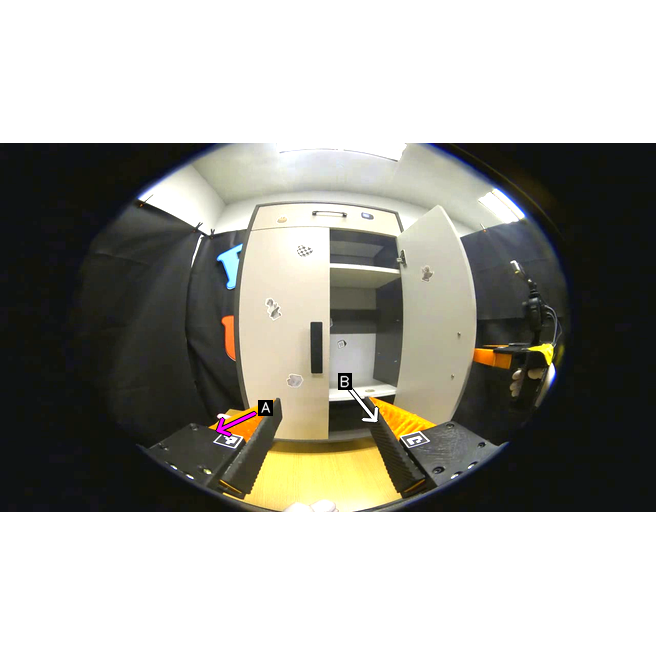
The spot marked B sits 103 mm from the camera.
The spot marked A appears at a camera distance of 65 mm.
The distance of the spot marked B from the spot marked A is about 111 mm.
